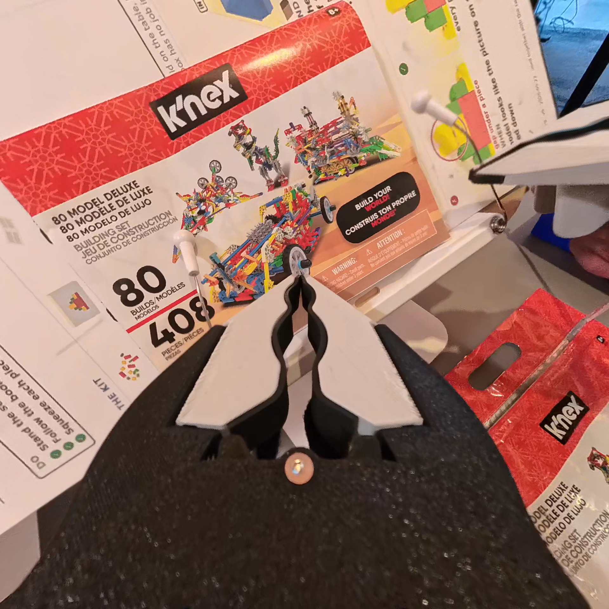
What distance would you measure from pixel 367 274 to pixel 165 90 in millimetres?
141

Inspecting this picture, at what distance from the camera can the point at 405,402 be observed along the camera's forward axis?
68 millimetres

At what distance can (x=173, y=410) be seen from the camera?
2.61 inches

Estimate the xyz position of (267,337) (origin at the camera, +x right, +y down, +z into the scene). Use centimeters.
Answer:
(-1.3, 1.2, 9.0)

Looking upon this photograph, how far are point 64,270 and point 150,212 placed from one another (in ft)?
0.153

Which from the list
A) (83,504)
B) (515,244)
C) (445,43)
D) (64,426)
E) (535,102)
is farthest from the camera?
(515,244)

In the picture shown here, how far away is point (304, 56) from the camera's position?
14.1 cm

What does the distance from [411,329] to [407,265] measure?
0.576 ft

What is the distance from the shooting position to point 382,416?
65 millimetres

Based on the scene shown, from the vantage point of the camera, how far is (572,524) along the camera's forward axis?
20.6 centimetres

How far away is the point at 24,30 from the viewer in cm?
10.7

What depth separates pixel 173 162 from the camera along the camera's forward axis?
0.416 feet

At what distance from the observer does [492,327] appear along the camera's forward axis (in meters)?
0.308

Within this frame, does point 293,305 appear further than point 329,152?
No

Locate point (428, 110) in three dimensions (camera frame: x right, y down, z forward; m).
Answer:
(0.080, -0.126, 0.165)

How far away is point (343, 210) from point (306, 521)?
14.8 cm

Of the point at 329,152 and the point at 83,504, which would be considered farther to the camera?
the point at 329,152

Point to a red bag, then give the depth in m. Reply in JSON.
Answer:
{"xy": [543, 412], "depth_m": 0.250}
